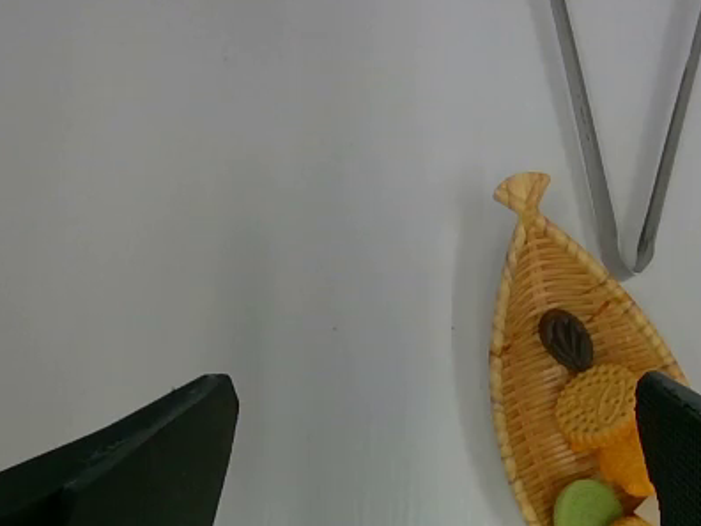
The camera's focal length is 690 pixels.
From where the camera stands, is pixel 71,158 or pixel 558,342 closer?
[a] pixel 71,158
[b] pixel 558,342
[b] pixel 558,342
From where the camera stands, is pixel 478,371 or pixel 130,92 closer?
[a] pixel 478,371
[b] pixel 130,92
[a] pixel 478,371
From where the camera stands, is pixel 7,116 or pixel 553,388 closer?
[a] pixel 553,388
[b] pixel 7,116
[a] pixel 553,388
Tell me the distance from the camera to pixel 239,162.
[a] 420 millimetres
[b] 258 millimetres
[a] 420 millimetres
how far apart pixel 478,371 and pixel 239,162
[a] 352 millimetres
[b] 97 millimetres
[c] 185 millimetres
[d] 51 millimetres
[c] 185 millimetres
